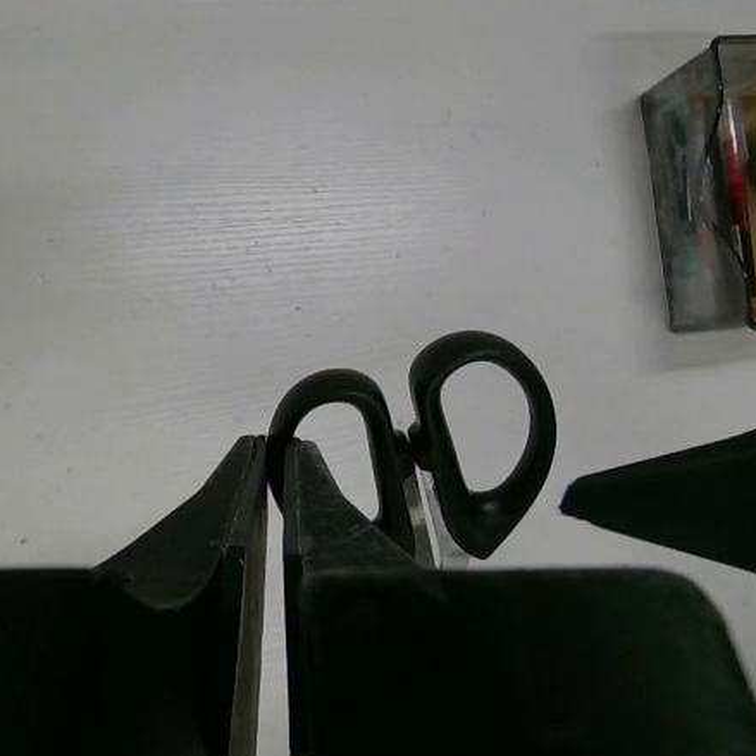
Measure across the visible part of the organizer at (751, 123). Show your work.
Physical size ≈ 15.8 cm
Edges: (746, 37), (746, 324)
Size in the image = 324 - 37 = 287 px
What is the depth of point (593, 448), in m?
0.40
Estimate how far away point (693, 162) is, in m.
0.40
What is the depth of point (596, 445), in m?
0.40
